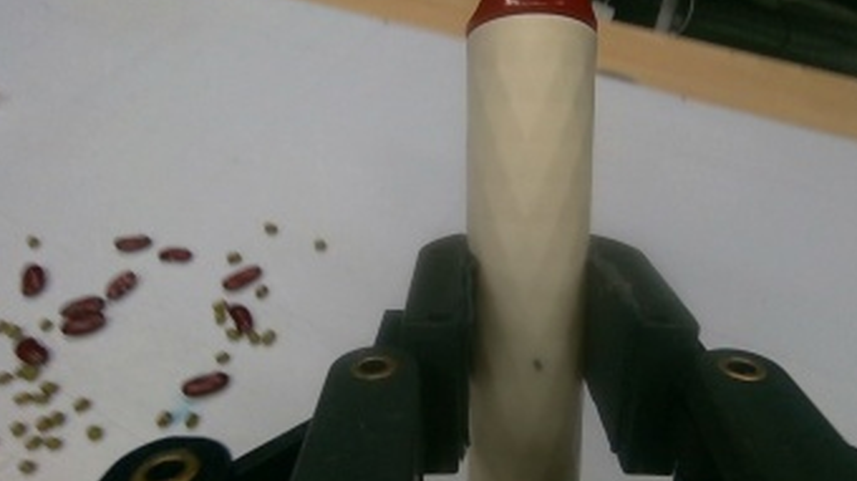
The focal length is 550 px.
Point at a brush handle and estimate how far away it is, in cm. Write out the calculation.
Pixel: (530, 217)
Edge pixels: (480, 266), (583, 266)
Size in the image = 583 - 480 = 103 px
True size ≈ 1.7 cm
Distance = focal length * true size / size in the image = 550 * 1.7 / 103 = 9.1 cm
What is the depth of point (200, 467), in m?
0.06
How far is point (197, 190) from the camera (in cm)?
27.2
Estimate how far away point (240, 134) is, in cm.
29.8
